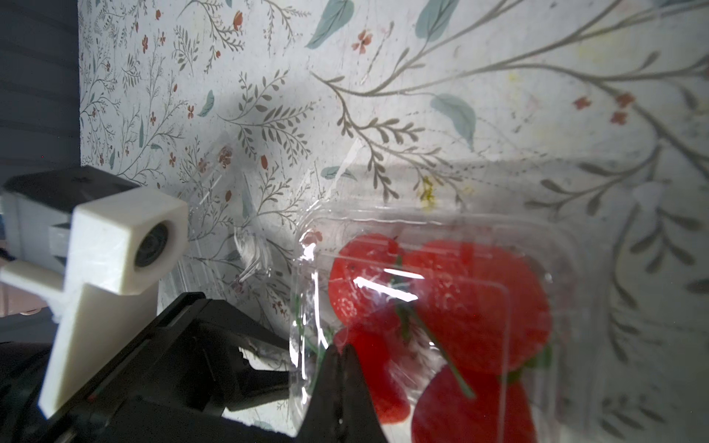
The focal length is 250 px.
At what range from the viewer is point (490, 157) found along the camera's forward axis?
9.9 centimetres

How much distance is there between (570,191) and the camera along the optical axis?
0.09 m

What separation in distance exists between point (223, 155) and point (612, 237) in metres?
0.23

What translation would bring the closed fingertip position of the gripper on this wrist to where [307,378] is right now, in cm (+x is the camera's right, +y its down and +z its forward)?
(-2.0, 3.0, 3.8)

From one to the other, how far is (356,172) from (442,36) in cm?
6.7

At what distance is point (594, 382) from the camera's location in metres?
0.09

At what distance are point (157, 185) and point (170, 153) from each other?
0.149ft

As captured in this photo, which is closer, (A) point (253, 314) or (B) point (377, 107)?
(B) point (377, 107)

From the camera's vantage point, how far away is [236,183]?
193 mm

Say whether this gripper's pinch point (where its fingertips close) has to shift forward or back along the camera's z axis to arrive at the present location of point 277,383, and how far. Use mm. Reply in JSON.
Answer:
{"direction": "forward", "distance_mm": 56}

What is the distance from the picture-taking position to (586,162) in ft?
0.28

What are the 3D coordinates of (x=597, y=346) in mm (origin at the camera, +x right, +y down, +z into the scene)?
(87, 41, 85)

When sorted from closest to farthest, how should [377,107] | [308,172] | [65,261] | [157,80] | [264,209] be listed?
[65,261], [377,107], [308,172], [264,209], [157,80]

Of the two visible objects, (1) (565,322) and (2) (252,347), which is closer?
(1) (565,322)

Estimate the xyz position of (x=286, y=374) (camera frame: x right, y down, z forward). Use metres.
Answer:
(-0.034, 0.088, 0.149)

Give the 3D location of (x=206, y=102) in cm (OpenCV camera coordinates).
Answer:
(-11.5, -9.1, 21.0)

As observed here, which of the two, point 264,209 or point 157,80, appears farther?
point 157,80

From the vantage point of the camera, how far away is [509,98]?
0.10 meters

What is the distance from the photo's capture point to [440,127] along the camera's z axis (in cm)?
10.9

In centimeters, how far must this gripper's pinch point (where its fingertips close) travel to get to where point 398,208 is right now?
6.6

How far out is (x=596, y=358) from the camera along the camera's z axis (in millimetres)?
85

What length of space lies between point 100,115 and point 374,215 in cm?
47.1

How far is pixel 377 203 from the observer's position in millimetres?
127

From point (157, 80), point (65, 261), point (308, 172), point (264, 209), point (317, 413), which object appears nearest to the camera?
point (317, 413)

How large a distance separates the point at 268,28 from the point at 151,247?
5.87 inches

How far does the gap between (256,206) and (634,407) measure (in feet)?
0.65

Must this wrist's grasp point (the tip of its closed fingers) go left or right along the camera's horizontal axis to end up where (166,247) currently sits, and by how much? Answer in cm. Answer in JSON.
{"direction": "left", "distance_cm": 7.0}
